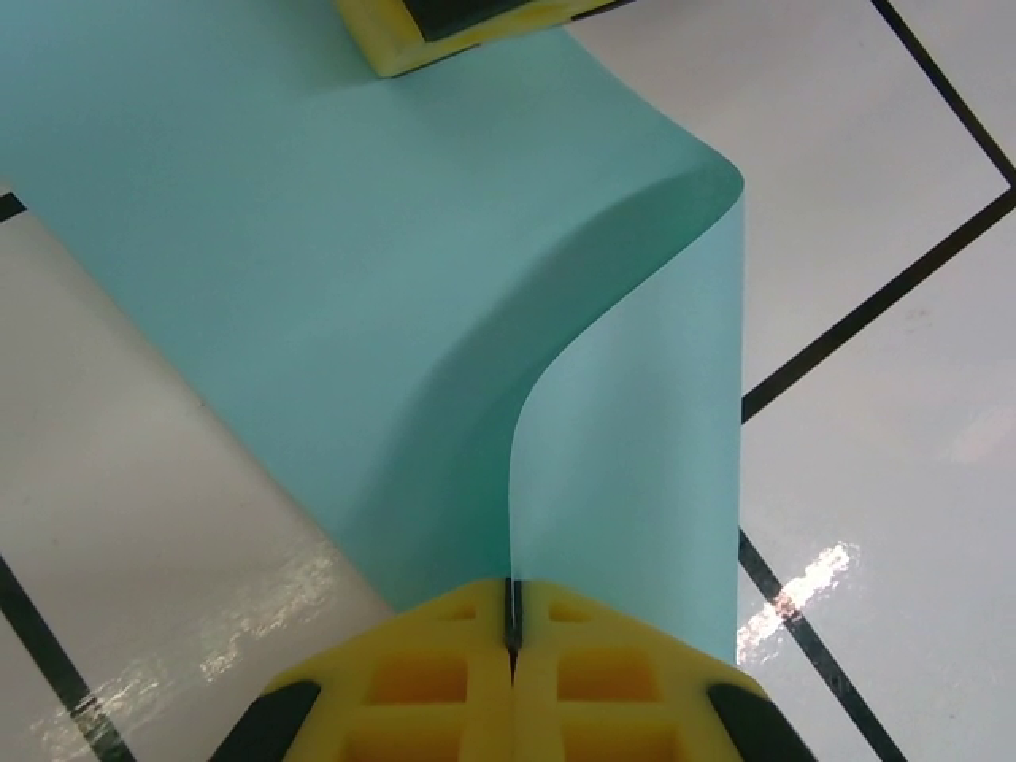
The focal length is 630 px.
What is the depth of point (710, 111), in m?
0.126
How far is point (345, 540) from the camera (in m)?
0.103
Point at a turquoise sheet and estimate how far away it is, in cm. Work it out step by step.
Position in the image: (361, 257)
Edges: (90, 272), (738, 356)
Apparent size = √((738 − 90)² + (356 − 272)²) = 653 px
Actual size ≈ 11.4 cm
Depth = focal length × actual size / apparent size = 630 × 11.4 / 653 = 11.0 cm
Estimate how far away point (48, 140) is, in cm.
10.5
